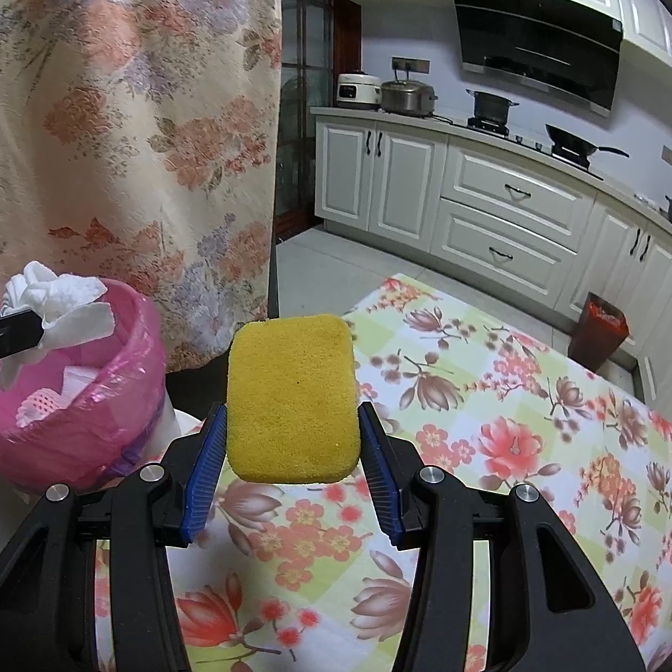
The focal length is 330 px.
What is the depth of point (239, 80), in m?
0.40
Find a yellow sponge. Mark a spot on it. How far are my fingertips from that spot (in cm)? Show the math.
Where the fingertips would meet: pixel (294, 422), depth ≈ 12.9 cm
Yellow sponge: pixel (291, 372), depth ≈ 12.4 cm
Forward = object depth - fingertip depth = 12.4 - 12.9 = -0.5 cm
Right of the fingertips ≈ -0.1 cm
Down from the fingertips ≈ -2.1 cm
Distance = sqrt(forward^2 + right^2 + down^2) = sqrt((-0.5)^2 + (-0.1)^2 + (-2.1)^2) = 2.2 cm
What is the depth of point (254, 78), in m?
0.42
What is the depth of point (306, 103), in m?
1.70
